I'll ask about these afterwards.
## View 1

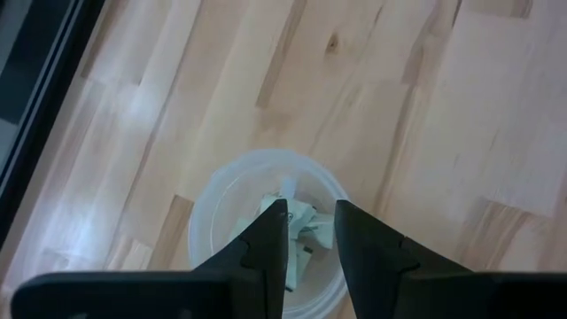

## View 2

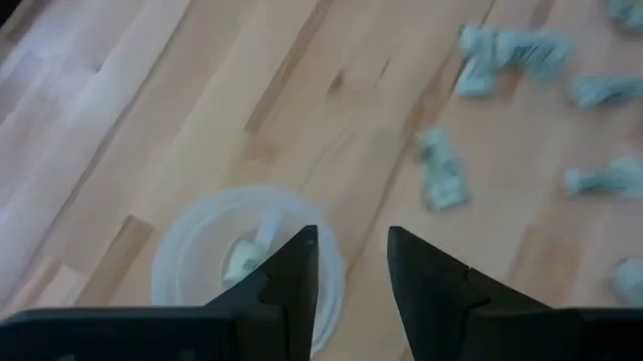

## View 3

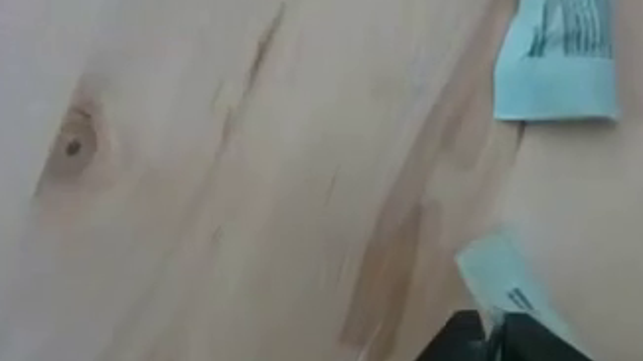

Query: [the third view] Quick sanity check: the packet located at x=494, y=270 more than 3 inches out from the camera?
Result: yes
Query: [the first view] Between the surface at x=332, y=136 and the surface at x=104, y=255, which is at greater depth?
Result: the surface at x=104, y=255
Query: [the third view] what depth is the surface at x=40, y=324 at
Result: 5.1 inches
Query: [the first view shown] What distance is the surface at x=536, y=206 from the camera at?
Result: 7.0 inches
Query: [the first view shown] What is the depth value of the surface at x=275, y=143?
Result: 9.3 inches
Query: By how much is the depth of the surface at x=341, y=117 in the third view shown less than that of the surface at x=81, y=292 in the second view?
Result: 3.9 inches
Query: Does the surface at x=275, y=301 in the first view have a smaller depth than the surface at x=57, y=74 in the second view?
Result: yes
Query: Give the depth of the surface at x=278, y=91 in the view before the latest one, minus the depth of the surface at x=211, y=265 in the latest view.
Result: 5.0 inches
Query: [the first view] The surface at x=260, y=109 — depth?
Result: 9.6 inches
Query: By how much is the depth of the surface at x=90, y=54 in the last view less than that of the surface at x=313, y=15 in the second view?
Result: 5.1 inches
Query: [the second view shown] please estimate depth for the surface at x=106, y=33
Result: 10.6 inches
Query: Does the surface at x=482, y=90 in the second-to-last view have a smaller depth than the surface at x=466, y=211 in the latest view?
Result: no
